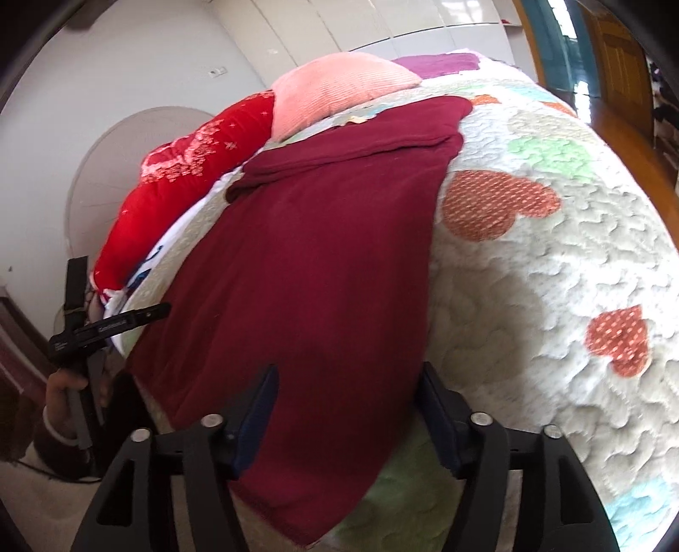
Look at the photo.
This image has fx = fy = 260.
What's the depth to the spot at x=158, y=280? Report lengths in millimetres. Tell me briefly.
The distance from the camera to the spot at x=158, y=280 is 384 mm.
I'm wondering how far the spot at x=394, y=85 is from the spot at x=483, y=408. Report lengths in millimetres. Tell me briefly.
The distance of the spot at x=483, y=408 from the spot at x=394, y=85 is about 697 mm.
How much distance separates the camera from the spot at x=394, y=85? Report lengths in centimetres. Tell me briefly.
Seen from the camera, the spot at x=394, y=85 lies at a depth of 47.6 cm.
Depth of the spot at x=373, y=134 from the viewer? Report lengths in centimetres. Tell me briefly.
In camera coordinates, the spot at x=373, y=134 has a depth of 28.4 cm.
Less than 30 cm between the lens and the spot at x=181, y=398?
Yes
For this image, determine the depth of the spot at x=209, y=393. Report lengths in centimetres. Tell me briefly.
The spot at x=209, y=393 sits 15.6 cm from the camera.
